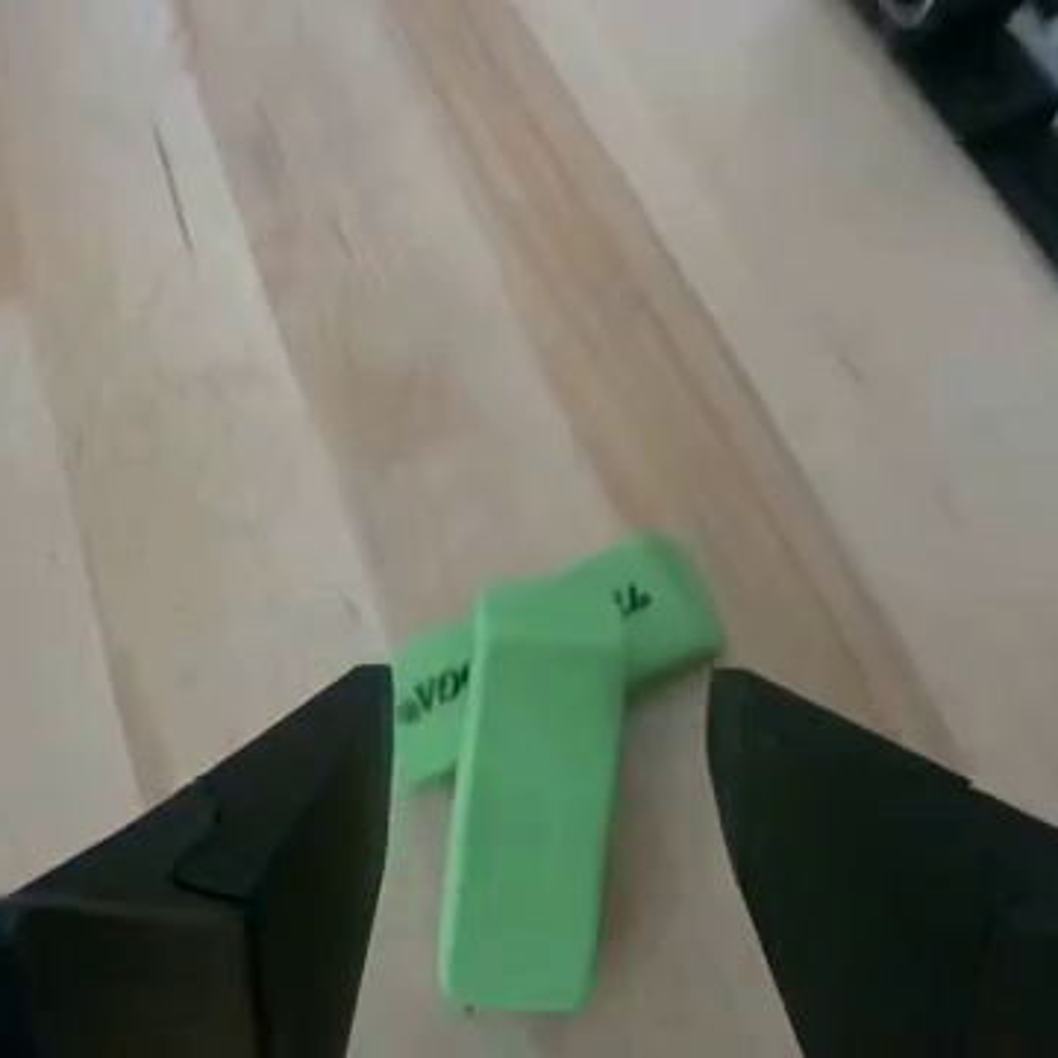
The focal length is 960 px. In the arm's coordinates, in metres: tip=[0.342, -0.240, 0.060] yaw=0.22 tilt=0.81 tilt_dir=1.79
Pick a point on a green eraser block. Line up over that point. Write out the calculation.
Green eraser block: at (536, 780)
Spot straight below the gripper: (537, 758)
Error right in the image: about 0.001 m
Error up in the image: about -0.002 m
Image right, in the arm's axes = (cos(yaw), sin(yaw)) = (cos(0.22), sin(0.22)) = (0.976, 0.218)
Image up, in the arm's axes = (-sin(yaw), cos(yaw)) = (-0.218, 0.976)
Move = error right * image right + error up * image up = 0.001 * (0.976, 0.218) + (-0.002) * (-0.218, 0.976) = (0.001, -0.002) m
New position = tip + move = (0.342, -0.240) + (0.001, -0.002) = (0.343, -0.242) m
Distance to move = sqrt(0.001^2 + (-0.002)^2) = 0.002 m
Lined up to begin with (within 0.02 m)? 0.002 < 0.02, so yes
